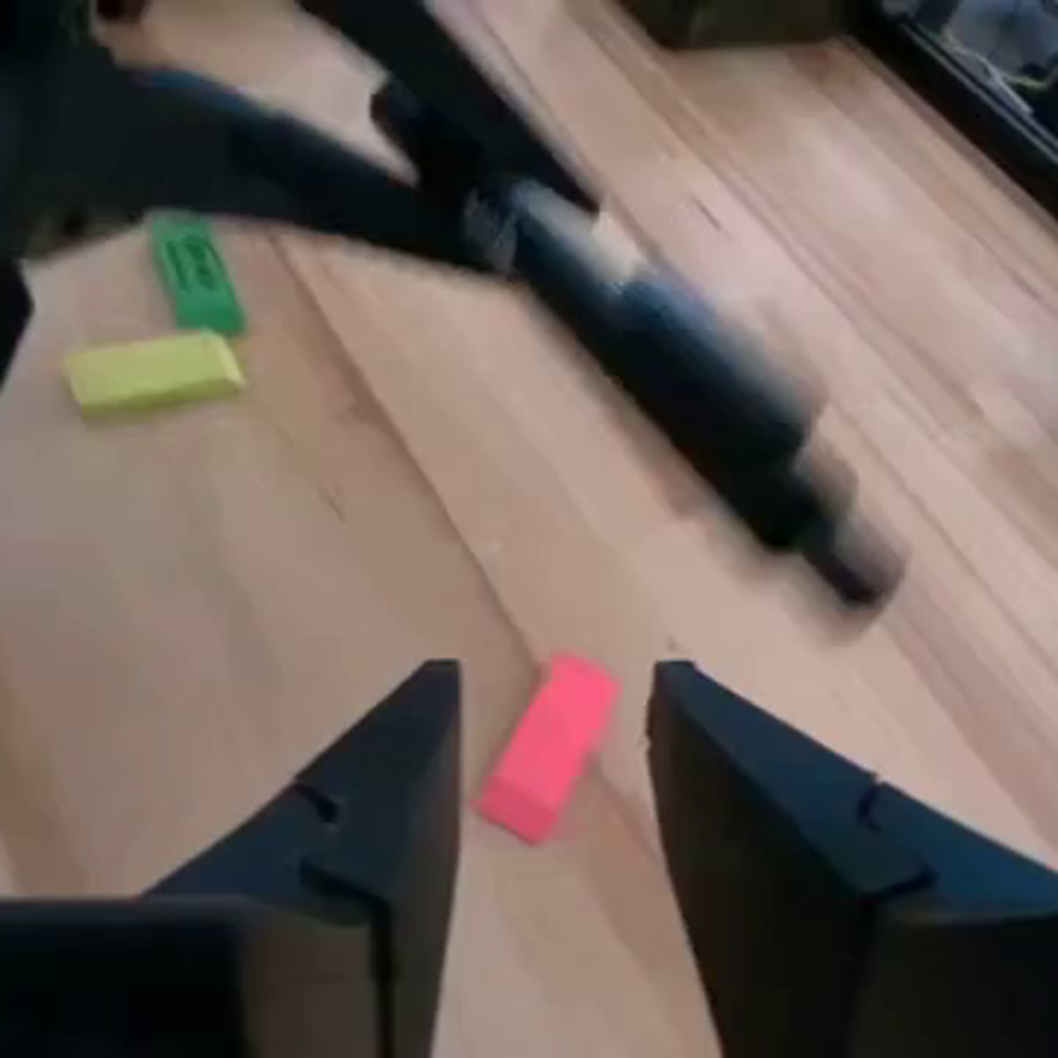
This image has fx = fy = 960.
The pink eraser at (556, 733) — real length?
5.0 cm
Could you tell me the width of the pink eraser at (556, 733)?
1.8 cm
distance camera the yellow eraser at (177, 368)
28.6 cm
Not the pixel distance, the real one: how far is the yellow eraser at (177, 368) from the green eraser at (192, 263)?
4.7 cm
